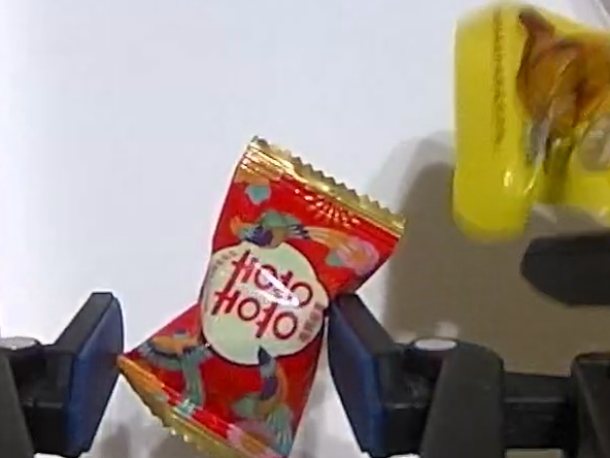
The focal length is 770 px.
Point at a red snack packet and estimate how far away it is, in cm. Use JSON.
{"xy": [229, 372], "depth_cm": 14.8}
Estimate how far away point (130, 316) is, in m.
0.229
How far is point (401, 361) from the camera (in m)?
0.109
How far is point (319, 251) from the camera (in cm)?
16.2
